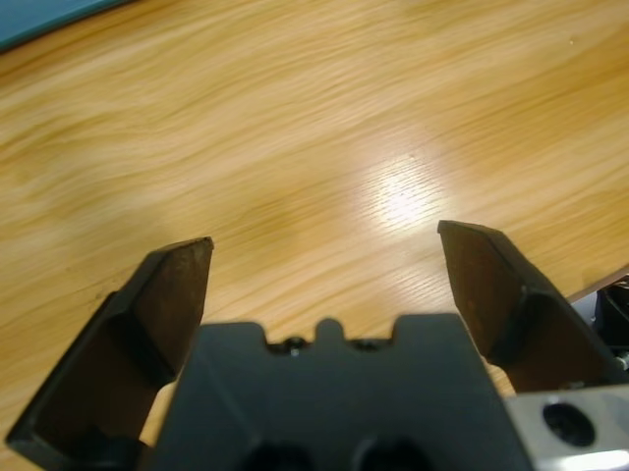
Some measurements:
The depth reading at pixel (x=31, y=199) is 18.9 centimetres.
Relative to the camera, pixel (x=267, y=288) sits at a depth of 22.5 centimetres.
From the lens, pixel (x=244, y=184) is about 20.8 centimetres away.
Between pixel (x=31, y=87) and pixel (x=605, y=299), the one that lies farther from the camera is pixel (x=605, y=299).
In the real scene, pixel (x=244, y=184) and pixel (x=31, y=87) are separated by 14.4 centimetres, point to point.
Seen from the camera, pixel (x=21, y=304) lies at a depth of 20.0 centimetres.
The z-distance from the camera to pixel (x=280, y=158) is 20.9 centimetres.
